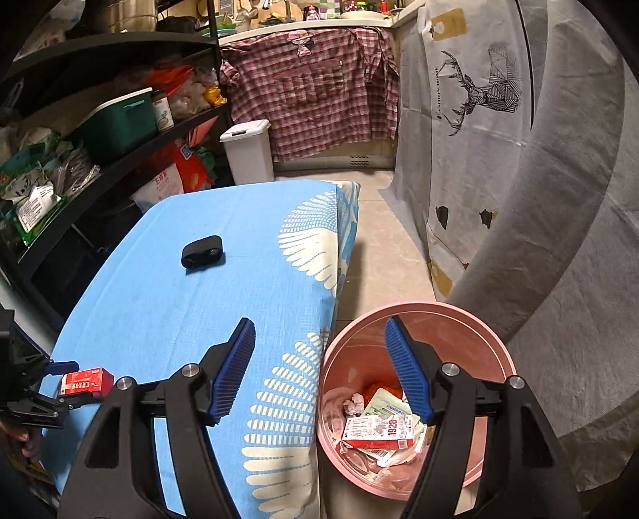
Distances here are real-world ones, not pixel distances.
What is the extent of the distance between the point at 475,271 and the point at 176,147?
99.3 cm

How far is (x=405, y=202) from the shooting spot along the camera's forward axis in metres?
0.95

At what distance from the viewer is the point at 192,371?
69mm

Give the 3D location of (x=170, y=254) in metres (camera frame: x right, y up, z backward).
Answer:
(-0.257, 0.013, -0.369)

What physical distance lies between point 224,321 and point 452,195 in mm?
505

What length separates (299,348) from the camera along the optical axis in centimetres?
23.2

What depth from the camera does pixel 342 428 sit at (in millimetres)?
351

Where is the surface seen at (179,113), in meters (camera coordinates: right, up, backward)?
(-0.542, 0.574, -0.709)

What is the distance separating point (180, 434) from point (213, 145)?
4.230ft

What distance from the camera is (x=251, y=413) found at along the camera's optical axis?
18.9 centimetres

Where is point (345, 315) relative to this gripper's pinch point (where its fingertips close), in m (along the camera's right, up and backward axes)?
(0.067, -0.107, -0.507)

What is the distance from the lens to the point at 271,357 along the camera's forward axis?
23.0cm

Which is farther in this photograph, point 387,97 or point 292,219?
point 387,97

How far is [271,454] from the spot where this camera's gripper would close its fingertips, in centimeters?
13.7

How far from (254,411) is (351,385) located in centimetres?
22.0

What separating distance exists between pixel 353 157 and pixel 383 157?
164mm

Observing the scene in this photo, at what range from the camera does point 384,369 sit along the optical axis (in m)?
0.39

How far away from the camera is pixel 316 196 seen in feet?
1.51

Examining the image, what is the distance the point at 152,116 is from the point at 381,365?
2.941ft

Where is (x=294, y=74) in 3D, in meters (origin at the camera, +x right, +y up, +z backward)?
(-0.113, 0.852, -0.877)

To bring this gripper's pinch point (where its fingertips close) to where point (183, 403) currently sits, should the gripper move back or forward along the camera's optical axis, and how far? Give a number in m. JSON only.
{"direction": "back", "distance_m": 0.074}

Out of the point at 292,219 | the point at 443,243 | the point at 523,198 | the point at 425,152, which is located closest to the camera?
the point at 523,198

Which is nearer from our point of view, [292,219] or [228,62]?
[292,219]

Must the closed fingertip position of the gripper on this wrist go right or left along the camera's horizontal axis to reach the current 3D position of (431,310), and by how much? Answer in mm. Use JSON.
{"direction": "right", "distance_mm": 150}

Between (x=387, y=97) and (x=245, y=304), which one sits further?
(x=387, y=97)

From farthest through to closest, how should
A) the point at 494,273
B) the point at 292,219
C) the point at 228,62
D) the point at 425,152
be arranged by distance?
the point at 228,62
the point at 425,152
the point at 292,219
the point at 494,273

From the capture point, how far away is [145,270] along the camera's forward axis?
0.34m
